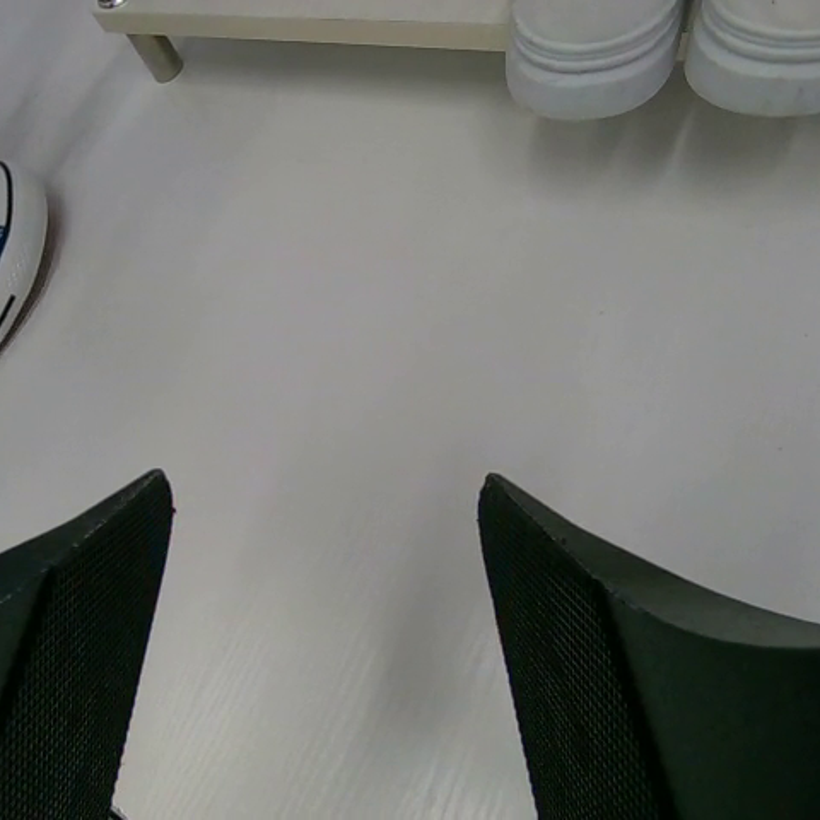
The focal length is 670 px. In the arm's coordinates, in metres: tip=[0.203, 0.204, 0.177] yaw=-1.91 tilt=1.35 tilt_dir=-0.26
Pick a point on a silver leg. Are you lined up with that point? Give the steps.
Silver leg: pixel (154, 50)
Where the gripper would land if lowered vertically: (456, 609)
Gap right in the image ≈ -0.175 m
Gap up in the image ≈ 0.389 m
Image right, in the arm's axes = (cos(yaw), sin(yaw)) = (cos(-1.91), sin(-1.91)) = (-0.333, -0.943)
Image up, in the arm's axes = (-sin(yaw), cos(yaw)) = (0.943, -0.333)
Move = gap right · image right + gap up · image up = -0.175 · (-0.333, -0.943) + 0.389 · (0.943, -0.333) = (0.425, 0.035) m
Goal = tip + move = (0.203, 0.204) + (0.425, 0.035) = (0.628, 0.239) m
Length of the move = √(0.425² + 0.035²) = 0.426 m
Lined up (within 0.02 m)? 0.426 ≥ 0.02, so no
